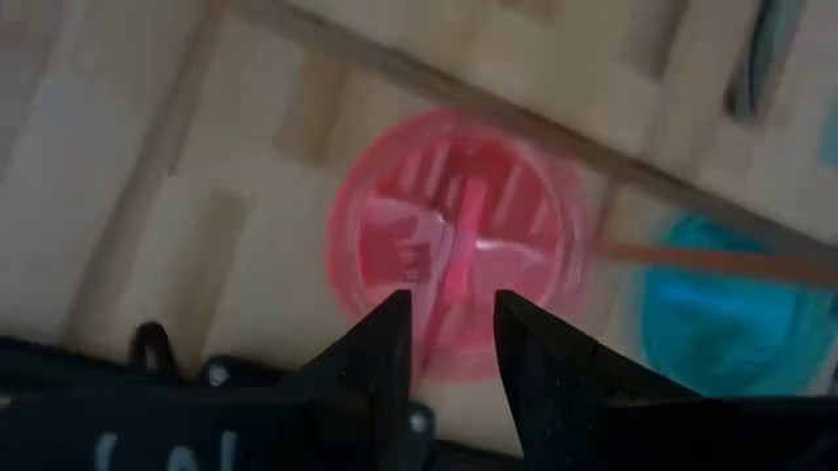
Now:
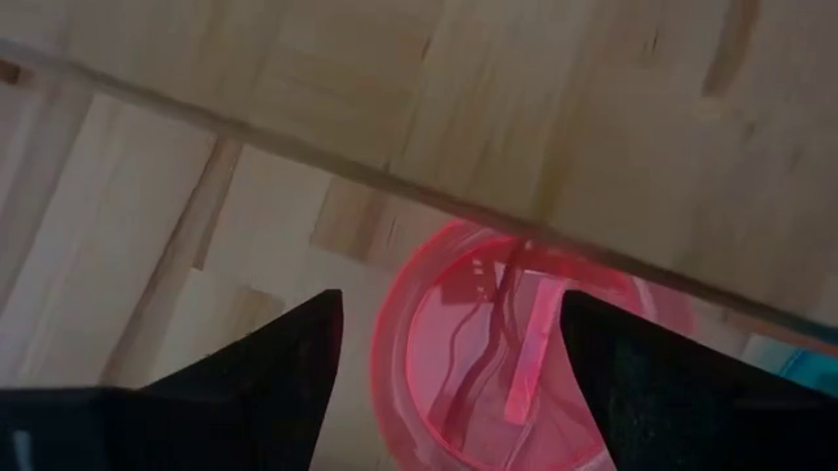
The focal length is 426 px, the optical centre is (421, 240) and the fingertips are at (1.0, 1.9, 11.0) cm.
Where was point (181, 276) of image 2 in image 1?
[157, 182]
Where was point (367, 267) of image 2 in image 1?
[319, 174]
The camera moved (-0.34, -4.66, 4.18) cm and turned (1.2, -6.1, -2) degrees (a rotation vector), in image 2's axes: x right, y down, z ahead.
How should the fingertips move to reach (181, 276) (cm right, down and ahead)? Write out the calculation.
Same point in image 1: (157, 182)
Lens distortion: small
Without the rotation = (157, 182) rotated by (-1.2, 6.1, 2) degrees = (219, 186)
Parallax in y = 186 - 276 = -90 px
Pixels from centre = 186 - 240 = -54 px
Depth = (focal length * move down - pixels from centre * move ahead) / parallax = (426 * (-4.66) - (-54) * 4.18) / (-90) = (-1985.16 - (-225.72)) / (-90) = -1759.44 / (-90) = 19.5 cm
Right of the camera ≈ -11.1 cm
Down from the camera ≈ 1.7 cm
Offset = (right, down, depth) - fingertips = (-11.1, 1.7, 19.5) - (1.0, 1.9, 11.0) = (-12.1, -0.2, 8.5) cm
Would the fingertips close on that exact spot? no
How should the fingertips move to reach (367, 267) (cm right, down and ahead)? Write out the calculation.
Same point in image 1: (319, 174)
Lens distortion: small
Without the rotation = (319, 174) rotated by (-1.2, 6.1, 2) degrees = (368, 182)
Parallax in y = 182 - 267 = -85 px
Pixels from centre = 182 - 240 = -58 px
Depth = (focal length * move down - pixels from centre * move ahead) / parallax = (426 * (-4.66) - (-58) * 4.18) / (-85) = (-1985.16 - (-242.44)) / (-85) = -1742.72 / (-85) = 20.5 cm
Right of the camera = (x - centre x) * depth / focal length = (367 - 421) * 20.5 / 426 = -2.6 cm
Down from the camera = (y - centre y) * depth / focal length = (267 - 240) * 20.5 / 426 = 1.3 cm
Offset = (right, down, depth) - fingertips = (-2.6, 1.3, 20.5) - (1.0, 1.9, 11.0) = (-3.6, -0.6, 9.5) cm
Would the fingertips close on that exact spot? no
